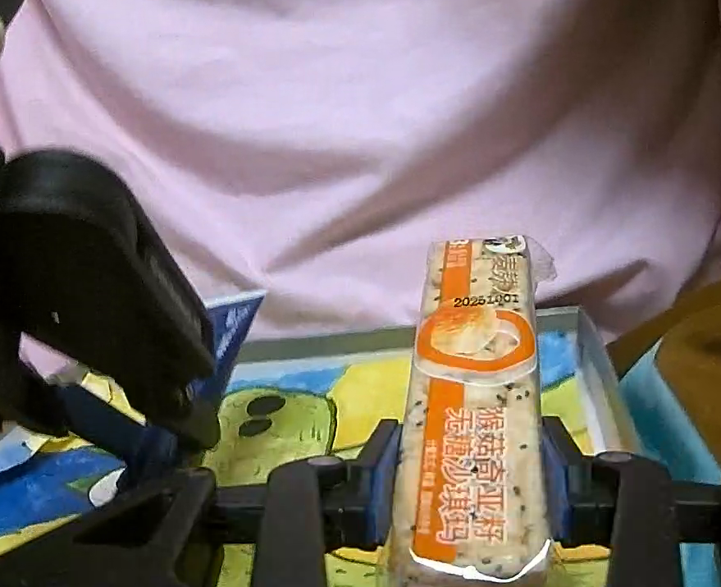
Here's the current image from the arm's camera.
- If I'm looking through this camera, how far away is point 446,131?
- 36.0 cm
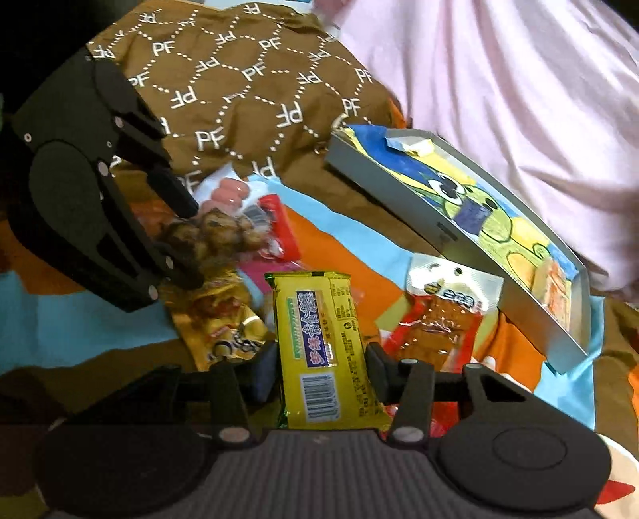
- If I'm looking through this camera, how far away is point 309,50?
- 34.3 cm
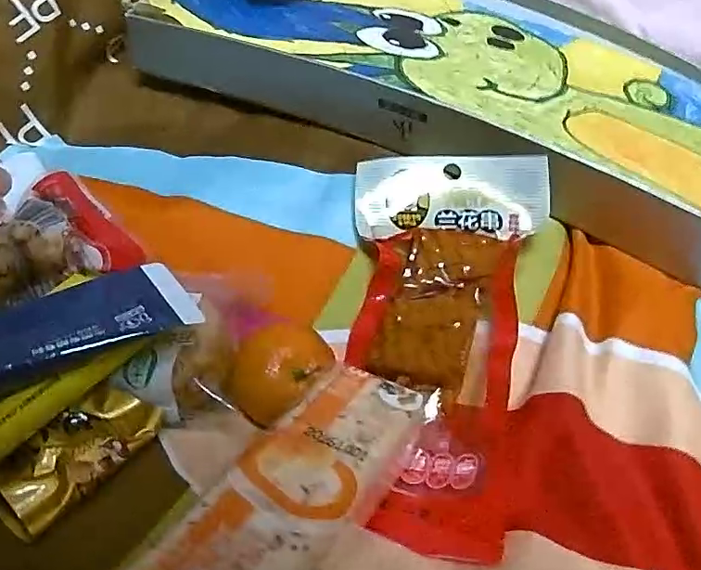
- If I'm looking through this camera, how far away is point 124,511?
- 19.1 cm
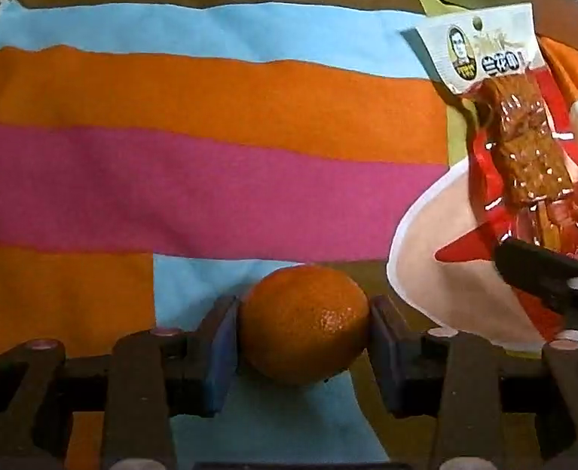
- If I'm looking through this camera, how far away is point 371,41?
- 24.0 cm
